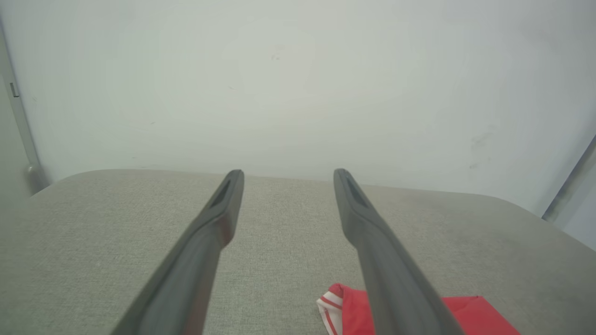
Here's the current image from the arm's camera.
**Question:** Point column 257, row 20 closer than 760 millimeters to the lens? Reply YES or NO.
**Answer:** YES

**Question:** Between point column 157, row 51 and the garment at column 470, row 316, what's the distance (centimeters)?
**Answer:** ~76.8 centimeters

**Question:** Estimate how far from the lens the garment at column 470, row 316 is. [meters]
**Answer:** The garment at column 470, row 316 sits about 0.246 meters away.

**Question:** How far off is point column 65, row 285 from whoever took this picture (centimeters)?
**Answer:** 21.7 centimeters, roughly.

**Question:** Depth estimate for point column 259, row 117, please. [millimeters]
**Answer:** The depth is 646 millimeters.

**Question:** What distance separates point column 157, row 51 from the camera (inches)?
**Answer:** That's 21.9 inches.

